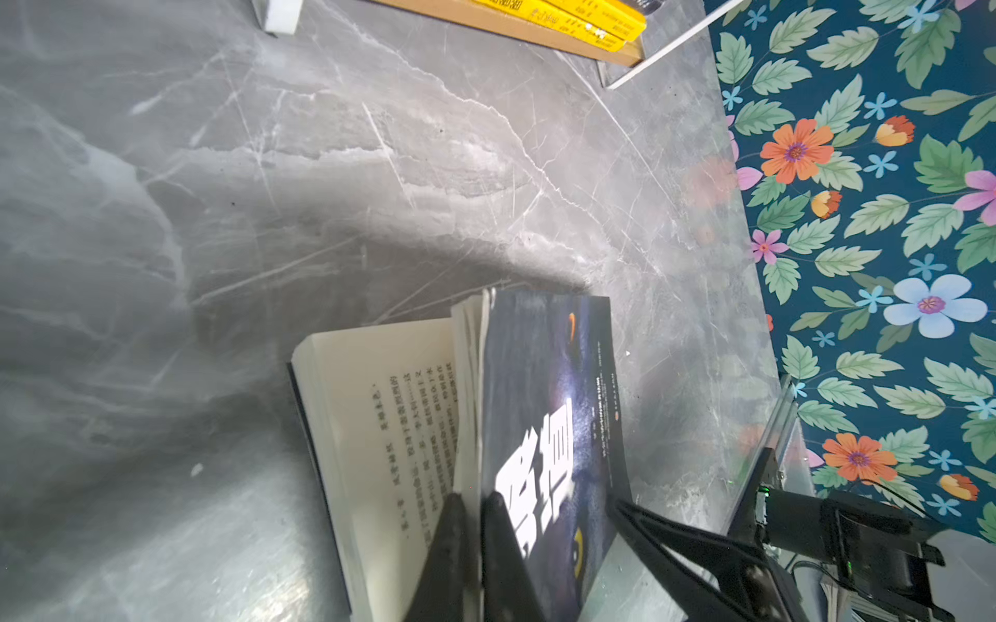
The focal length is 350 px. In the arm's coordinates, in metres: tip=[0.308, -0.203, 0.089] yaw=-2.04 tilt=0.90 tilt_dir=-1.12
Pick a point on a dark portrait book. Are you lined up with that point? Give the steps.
Dark portrait book: at (472, 403)
Spot straight below the gripper: (367, 469)
Gap right in the image ≈ -0.004 m
Gap up in the image ≈ 0.028 m
Image right, in the arm's axes = (cos(yaw), sin(yaw)) = (cos(-2.04), sin(-2.04)) = (-0.452, -0.892)
Image up, in the arm's axes = (-sin(yaw), cos(yaw)) = (0.892, -0.452)
Move = gap right × image right + gap up × image up = -0.004 × (-0.452, -0.892) + 0.028 × (0.892, -0.452) = (0.027, -0.009) m
Goal = tip + move = (0.308, -0.203) + (0.027, -0.009) = (0.335, -0.212) m
Length of the move = √(0.027² + (-0.009)²) = 0.028 m
Lined up (within 0.02 m)? 0.028 ≥ 0.02, so no
